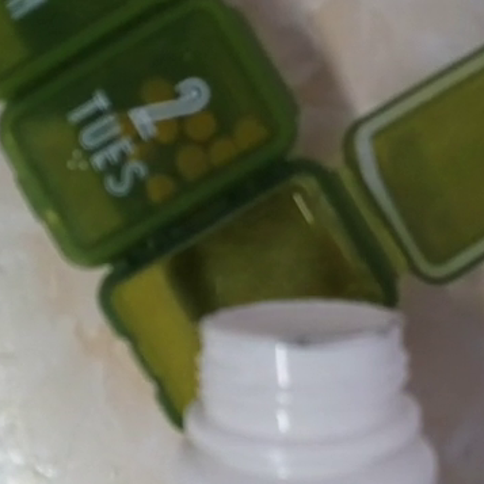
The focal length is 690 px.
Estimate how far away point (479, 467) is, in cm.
12.6
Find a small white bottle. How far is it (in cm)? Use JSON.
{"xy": [307, 445], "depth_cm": 7.2}
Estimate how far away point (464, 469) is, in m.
0.125
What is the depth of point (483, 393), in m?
0.126
